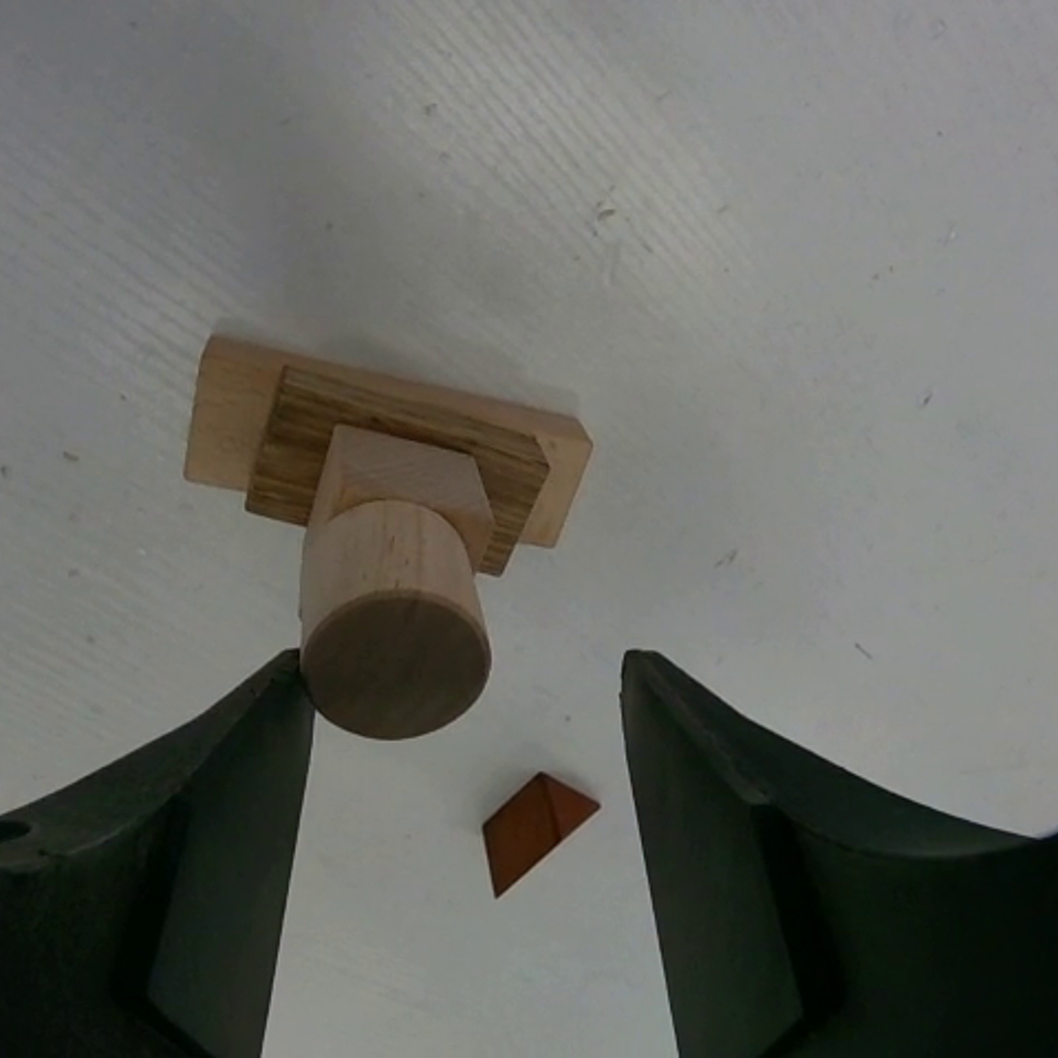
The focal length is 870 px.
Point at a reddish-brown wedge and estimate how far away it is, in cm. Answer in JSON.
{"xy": [538, 829], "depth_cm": 25.8}
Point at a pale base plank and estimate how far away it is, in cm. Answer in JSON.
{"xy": [228, 419], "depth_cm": 18.6}
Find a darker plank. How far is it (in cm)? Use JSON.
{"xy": [300, 441], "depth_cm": 17.7}
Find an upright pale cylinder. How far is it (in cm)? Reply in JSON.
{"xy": [395, 622], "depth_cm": 12.5}
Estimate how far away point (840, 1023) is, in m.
0.067
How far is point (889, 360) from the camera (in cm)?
20.9
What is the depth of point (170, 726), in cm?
24.0
